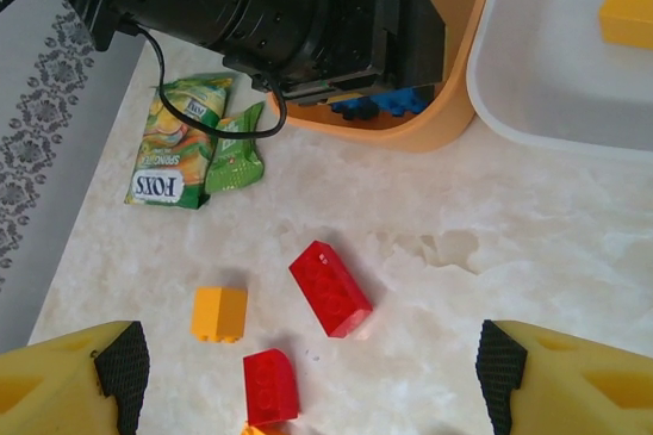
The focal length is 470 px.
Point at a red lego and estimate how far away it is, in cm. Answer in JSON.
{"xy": [339, 304], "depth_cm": 32.3}
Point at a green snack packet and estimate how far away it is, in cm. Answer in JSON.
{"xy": [237, 167], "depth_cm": 44.8}
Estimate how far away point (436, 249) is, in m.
0.316
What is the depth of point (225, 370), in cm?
39.2
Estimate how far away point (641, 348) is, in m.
0.235
